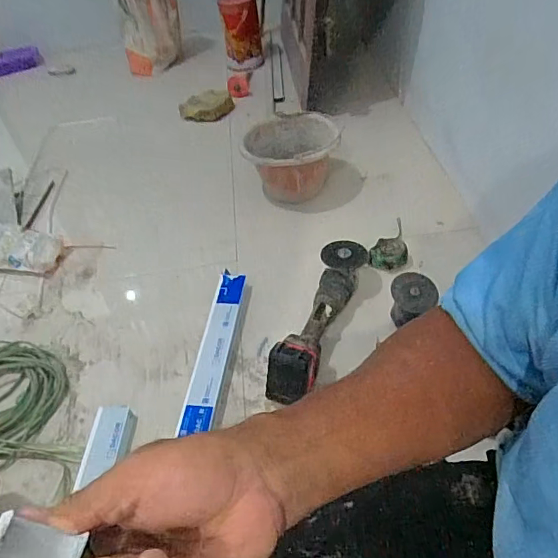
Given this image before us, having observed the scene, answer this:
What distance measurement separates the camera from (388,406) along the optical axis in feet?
1.087

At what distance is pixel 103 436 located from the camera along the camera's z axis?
85.7cm

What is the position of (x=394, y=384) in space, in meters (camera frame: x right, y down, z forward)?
(0.082, 0.075, 0.341)

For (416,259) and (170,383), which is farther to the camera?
(416,259)

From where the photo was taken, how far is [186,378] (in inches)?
38.12

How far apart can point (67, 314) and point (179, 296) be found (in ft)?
0.856

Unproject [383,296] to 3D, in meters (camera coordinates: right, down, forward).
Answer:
(0.231, 0.039, 1.053)

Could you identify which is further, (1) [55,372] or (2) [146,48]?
(2) [146,48]

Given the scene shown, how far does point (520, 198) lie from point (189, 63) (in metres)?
1.525

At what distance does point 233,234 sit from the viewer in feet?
3.984

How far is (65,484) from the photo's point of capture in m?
0.805

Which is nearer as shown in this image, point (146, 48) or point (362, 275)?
point (362, 275)

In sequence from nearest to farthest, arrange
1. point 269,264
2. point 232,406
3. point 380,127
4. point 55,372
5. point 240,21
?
point 232,406 < point 55,372 < point 269,264 < point 380,127 < point 240,21

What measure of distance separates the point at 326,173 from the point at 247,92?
2.153 ft

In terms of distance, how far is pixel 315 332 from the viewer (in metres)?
0.934

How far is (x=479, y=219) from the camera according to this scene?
1155 millimetres

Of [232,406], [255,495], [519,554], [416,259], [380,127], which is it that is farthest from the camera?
[380,127]

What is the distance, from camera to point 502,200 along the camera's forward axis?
3.558 feet

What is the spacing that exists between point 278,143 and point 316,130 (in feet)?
0.364

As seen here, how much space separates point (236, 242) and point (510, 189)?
0.650m

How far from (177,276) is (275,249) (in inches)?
10.24

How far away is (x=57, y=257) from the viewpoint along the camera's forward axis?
3.993ft

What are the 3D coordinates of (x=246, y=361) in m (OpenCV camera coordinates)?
(-0.065, 0.167, 0.963)
